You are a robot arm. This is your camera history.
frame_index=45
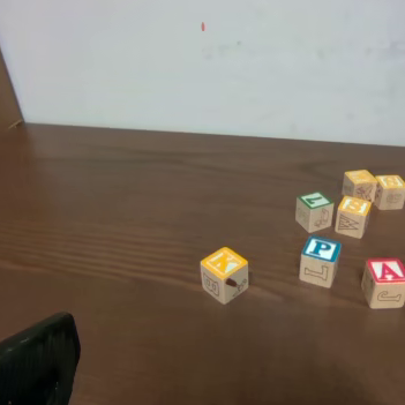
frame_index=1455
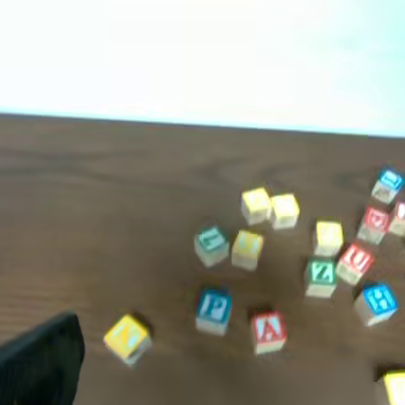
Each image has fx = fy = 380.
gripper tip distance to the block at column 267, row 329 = 28.9 centimetres.
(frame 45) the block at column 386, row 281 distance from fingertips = 23.0 centimetres.
